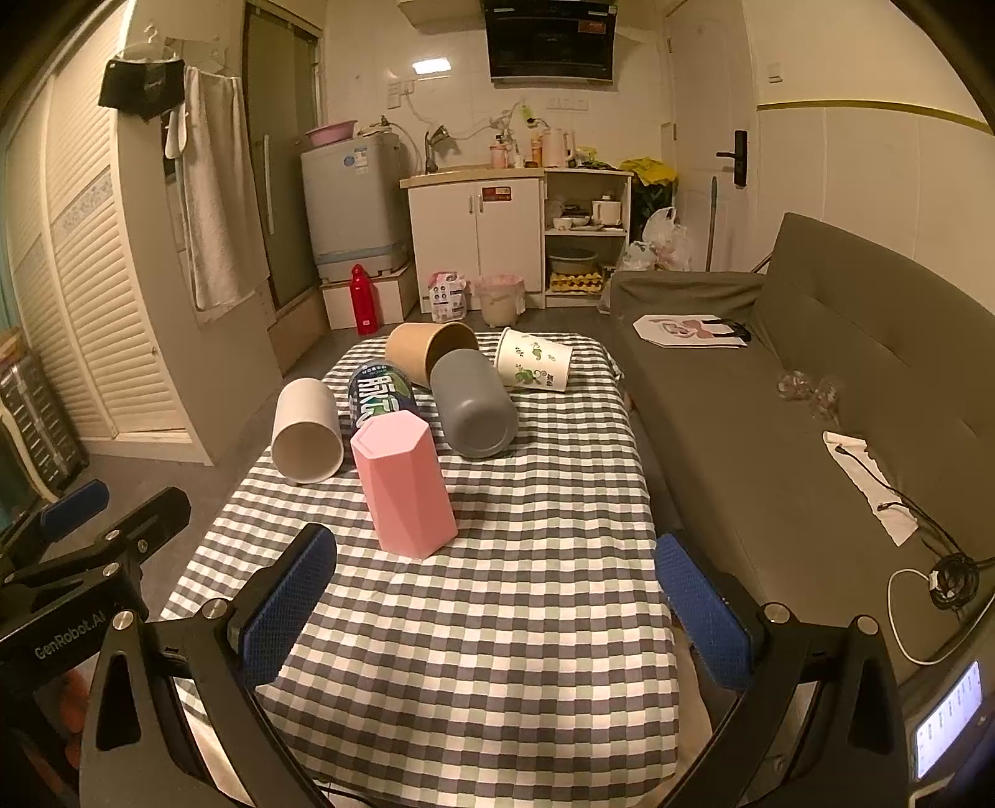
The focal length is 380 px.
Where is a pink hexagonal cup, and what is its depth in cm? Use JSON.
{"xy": [395, 455], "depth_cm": 22.5}
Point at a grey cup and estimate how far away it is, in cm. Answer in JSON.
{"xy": [478, 416], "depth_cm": 32.8}
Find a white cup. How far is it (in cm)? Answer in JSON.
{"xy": [309, 450], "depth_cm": 33.3}
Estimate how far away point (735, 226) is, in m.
1.267
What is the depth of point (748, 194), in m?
1.107
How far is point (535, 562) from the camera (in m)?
0.261
